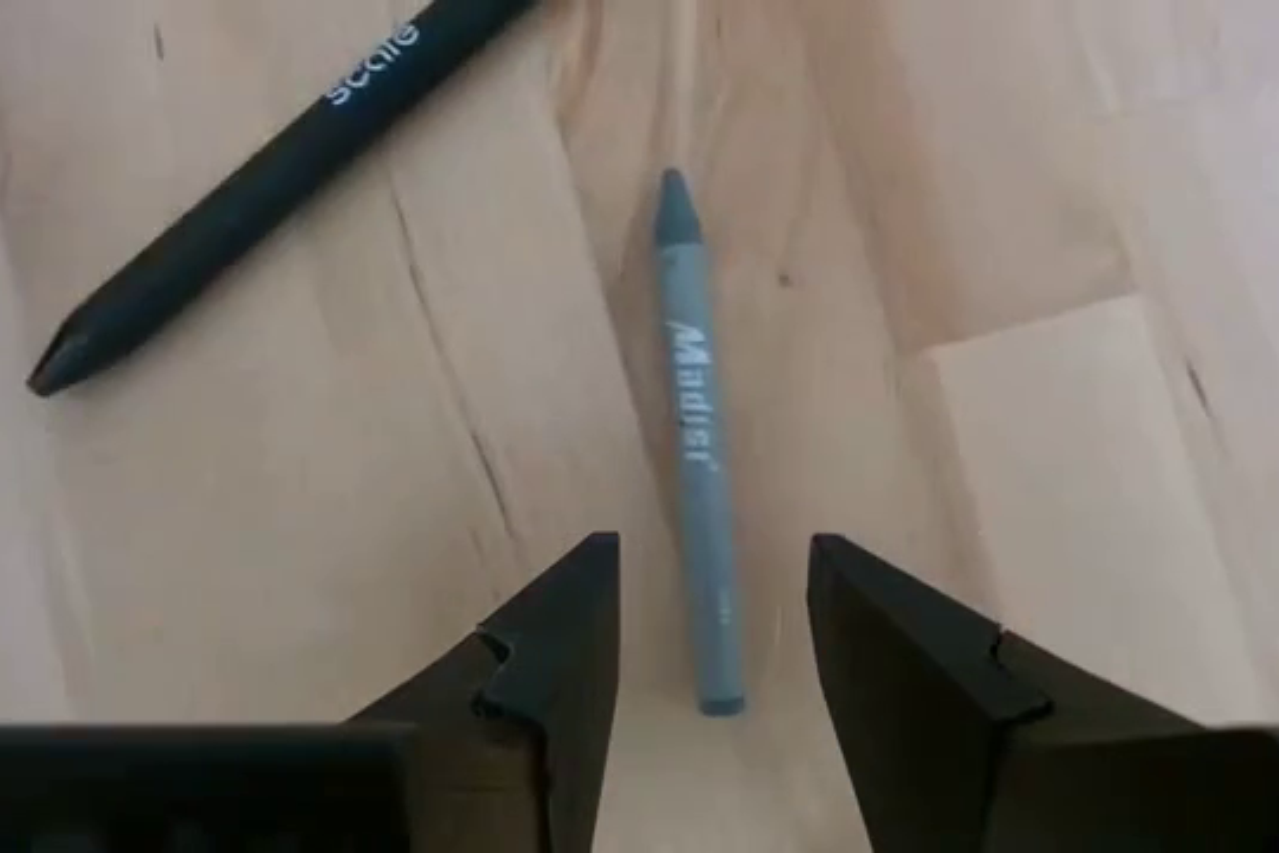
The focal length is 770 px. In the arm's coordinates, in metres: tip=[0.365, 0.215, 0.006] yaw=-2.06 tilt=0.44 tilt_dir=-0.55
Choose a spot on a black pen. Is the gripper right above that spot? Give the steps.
Black pen: at (152, 287)
Where the gripper would land: (715, 554)
Error right in the picture ≈ -0.089 m
Error up in the picture ≈ 0.042 m
Picture right, in the arm's axes = (cos(yaw), sin(yaw)) = (cos(-2.06), sin(-2.06)) = (-0.470, -0.883)
Picture up, in the arm's axes = (-sin(yaw), cos(yaw)) = (0.883, -0.470)
Move = error right * picture right + error up * picture up = -0.089 * (-0.470, -0.883) + 0.042 * (0.883, -0.470) = (0.079, 0.059) m
Goal = tip + move = (0.365, 0.215) + (0.079, 0.059) = (0.444, 0.274) m
Length of the move = sqrt(0.079^2 + 0.059^2) = 0.099 m
Lined up (within 0.02 m)? 0.099 >= 0.02, so no
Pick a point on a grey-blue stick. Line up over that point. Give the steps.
Grey-blue stick: at (680, 235)
Where the gripper would land: (715, 554)
Error right in the picture ≈ -0.005 m
Error up in the picture ≈ 0.053 m
Picture right, in the arm's axes = (cos(yaw), sin(yaw)) = (cos(-2.06), sin(-2.06)) = (-0.470, -0.883)
Picture up, in the arm's axes = (-sin(yaw), cos(yaw)) = (0.883, -0.470)
Move = error right * picture right + error up * picture up = -0.005 * (-0.470, -0.883) + 0.053 * (0.883, -0.470) = (0.049, -0.020) m
Goal = tip + move = (0.365, 0.215) + (0.049, -0.020) = (0.414, 0.195) m
Length of the move = sqrt(0.049^2 + (-0.020)^2) = 0.053 m
Already lined up (within 0.02 m)? 0.053 >= 0.02, so no
